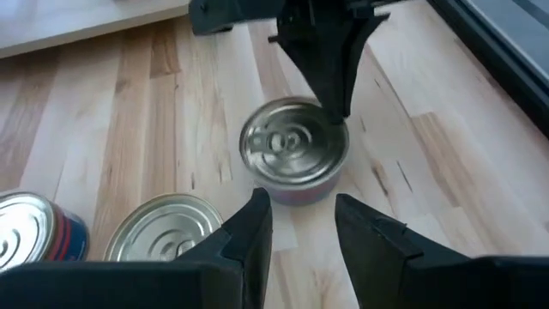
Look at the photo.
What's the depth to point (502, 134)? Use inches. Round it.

Maybe 9in.

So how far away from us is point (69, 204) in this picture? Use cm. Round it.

Looks like 26cm.

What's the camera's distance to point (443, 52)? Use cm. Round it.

The camera is 30cm from point (443, 52).

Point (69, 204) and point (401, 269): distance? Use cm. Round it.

I get 30cm.

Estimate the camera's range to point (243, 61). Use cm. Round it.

Roughly 33cm from the viewpoint.

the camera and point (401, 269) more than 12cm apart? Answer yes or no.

no

